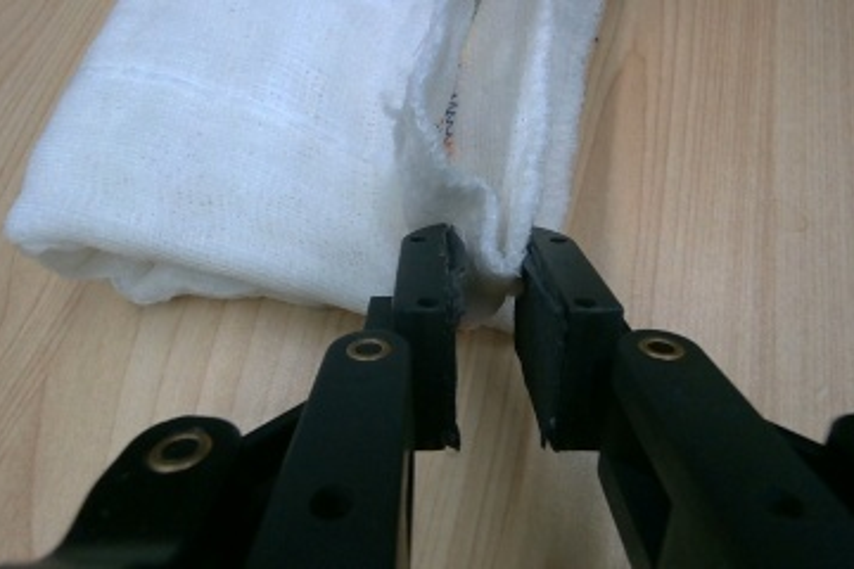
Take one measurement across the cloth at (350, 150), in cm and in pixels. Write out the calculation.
Physical size ≈ 12.9 cm
Edge pixels: (39, 140), (573, 158)
Apparent size = √((573 − 39)² + (158 − 140)²) = 534 px
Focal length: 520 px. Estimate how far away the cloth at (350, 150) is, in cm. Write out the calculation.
Distance = focal length × physical size ÷ apparent size = 520 × 12.9 ÷ 534 = 12.6 cm
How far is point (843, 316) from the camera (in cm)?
11.8
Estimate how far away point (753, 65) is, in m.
0.15
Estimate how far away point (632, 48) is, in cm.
15.5
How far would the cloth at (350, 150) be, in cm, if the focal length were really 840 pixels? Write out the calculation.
Distance = focal length × physical size ÷ apparent size = 840 × 12.9 ÷ 534 = 20.3 cm
